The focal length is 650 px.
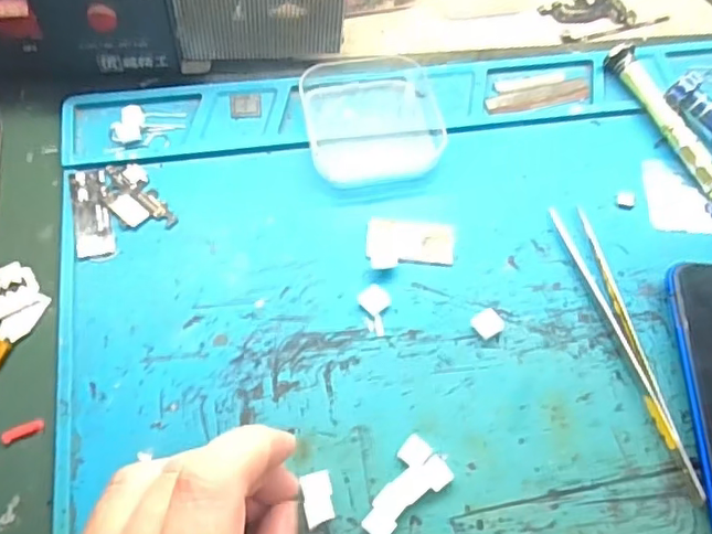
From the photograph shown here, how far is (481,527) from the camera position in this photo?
245 millimetres

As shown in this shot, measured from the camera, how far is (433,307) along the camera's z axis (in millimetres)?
282

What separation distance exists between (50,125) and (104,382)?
0.436 ft

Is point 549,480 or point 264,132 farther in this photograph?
point 264,132

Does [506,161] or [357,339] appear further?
[506,161]

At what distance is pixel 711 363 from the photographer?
0.264 metres

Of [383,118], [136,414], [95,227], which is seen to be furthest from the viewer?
[383,118]

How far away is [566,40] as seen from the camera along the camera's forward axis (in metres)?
0.366

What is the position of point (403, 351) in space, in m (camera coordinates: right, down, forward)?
(0.020, 0.035, 0.272)

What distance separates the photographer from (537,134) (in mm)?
326

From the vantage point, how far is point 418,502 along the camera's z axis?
0.245 meters

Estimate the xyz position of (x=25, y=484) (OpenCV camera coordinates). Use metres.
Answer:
(-0.122, 0.080, 0.241)

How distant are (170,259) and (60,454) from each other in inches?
3.48

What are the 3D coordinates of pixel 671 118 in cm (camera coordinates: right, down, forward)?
(15.8, -7.4, 32.5)

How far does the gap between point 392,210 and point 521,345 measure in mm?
83

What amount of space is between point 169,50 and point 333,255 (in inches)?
4.97

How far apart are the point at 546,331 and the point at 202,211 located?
0.161 metres

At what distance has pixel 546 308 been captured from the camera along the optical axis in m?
0.286

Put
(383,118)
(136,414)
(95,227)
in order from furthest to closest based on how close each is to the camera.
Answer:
1. (383,118)
2. (95,227)
3. (136,414)

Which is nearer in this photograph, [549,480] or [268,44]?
[549,480]

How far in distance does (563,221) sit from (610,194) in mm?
31

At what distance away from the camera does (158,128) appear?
0.311m

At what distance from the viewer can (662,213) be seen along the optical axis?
0.312 m
